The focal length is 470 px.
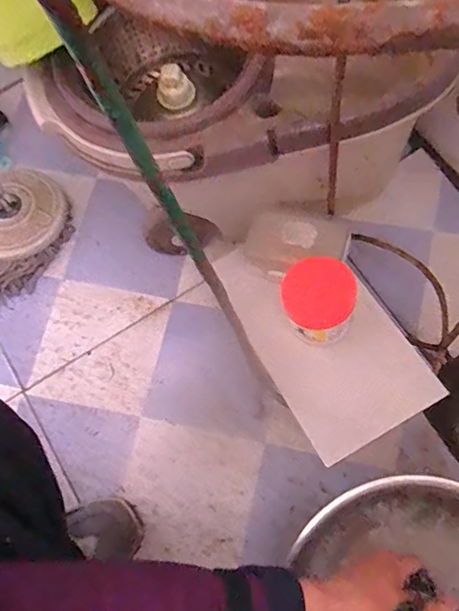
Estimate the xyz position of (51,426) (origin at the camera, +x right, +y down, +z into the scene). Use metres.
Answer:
(-0.247, 0.175, 0.666)

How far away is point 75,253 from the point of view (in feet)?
2.579

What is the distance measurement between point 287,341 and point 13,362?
0.418 metres

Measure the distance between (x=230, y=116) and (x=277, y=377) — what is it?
284 mm

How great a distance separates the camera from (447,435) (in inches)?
25.88

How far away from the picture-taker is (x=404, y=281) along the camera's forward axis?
72.1 centimetres

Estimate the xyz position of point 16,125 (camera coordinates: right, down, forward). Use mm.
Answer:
(-362, -303, 902)

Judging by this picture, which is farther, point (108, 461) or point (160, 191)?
point (108, 461)

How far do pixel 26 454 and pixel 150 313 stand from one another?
1.245 ft

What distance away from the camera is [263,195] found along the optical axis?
0.641 metres

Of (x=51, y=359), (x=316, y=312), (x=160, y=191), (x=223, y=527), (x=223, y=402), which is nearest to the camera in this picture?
(x=160, y=191)

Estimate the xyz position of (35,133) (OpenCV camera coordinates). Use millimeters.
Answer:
(-339, -295, 919)

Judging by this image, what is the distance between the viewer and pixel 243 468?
24.03 inches

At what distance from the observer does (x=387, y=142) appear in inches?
23.05

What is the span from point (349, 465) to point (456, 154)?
1.528ft

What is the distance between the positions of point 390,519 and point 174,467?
291 millimetres

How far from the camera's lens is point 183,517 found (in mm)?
597

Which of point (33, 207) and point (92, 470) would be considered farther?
point (33, 207)

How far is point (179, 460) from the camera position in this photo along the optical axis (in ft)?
2.062

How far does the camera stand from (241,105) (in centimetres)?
50.8

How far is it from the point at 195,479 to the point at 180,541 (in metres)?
0.081

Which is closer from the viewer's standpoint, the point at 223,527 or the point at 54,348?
the point at 223,527

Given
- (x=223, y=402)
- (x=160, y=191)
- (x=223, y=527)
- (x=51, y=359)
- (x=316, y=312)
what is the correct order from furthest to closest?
(x=51, y=359) → (x=223, y=402) → (x=223, y=527) → (x=316, y=312) → (x=160, y=191)
